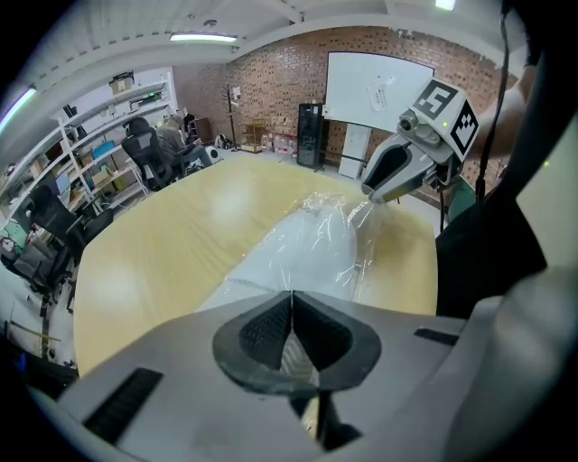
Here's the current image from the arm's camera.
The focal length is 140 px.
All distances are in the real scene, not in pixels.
- point-to-point distance pixel (191, 155)–pixel (196, 205): 1.89 m
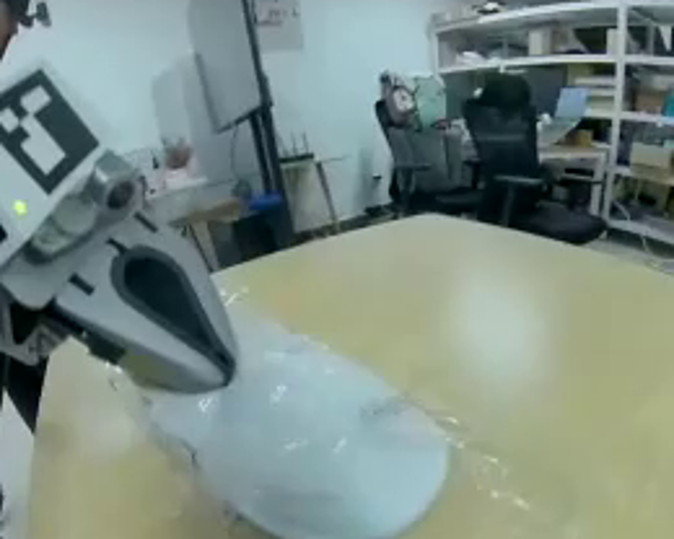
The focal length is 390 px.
- point-to-point distance the shoe near (317, 459)–pixel (356, 177): 3.67 m
